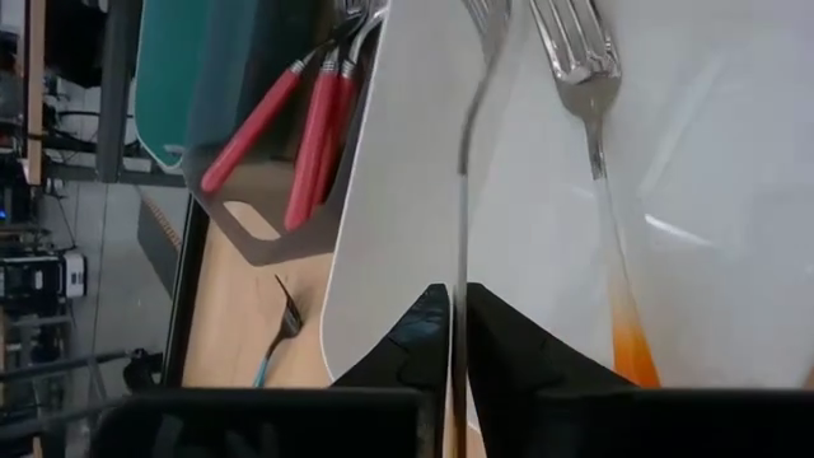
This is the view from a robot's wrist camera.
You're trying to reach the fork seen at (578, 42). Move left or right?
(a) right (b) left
a

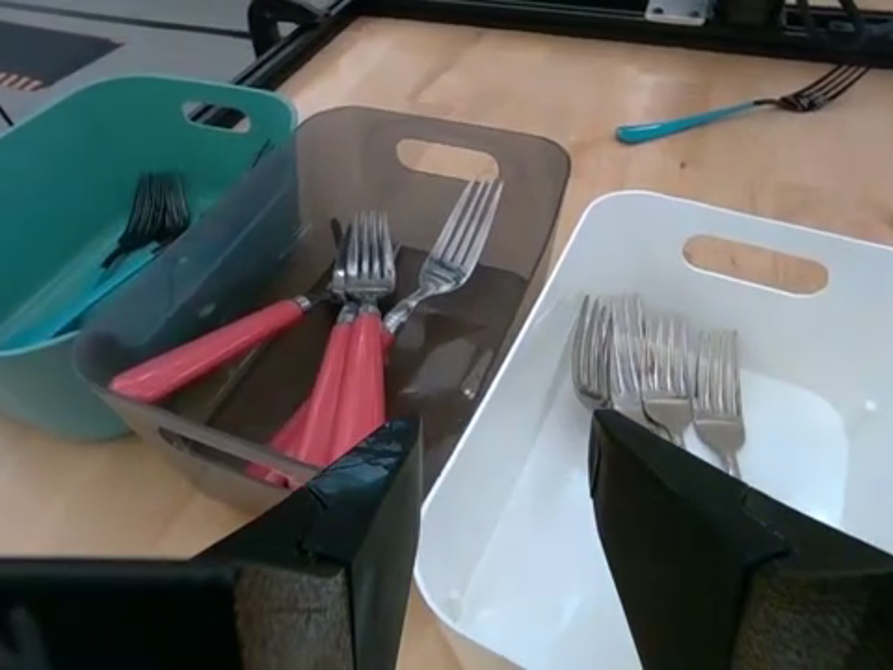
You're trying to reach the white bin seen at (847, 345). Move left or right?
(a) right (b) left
a

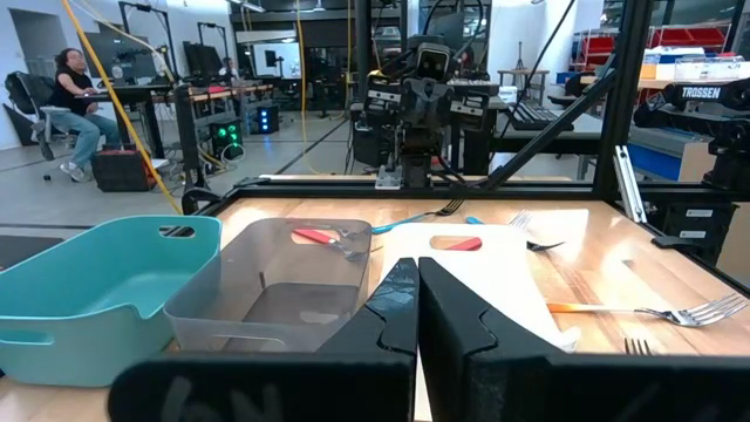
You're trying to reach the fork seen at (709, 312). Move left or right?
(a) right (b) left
a

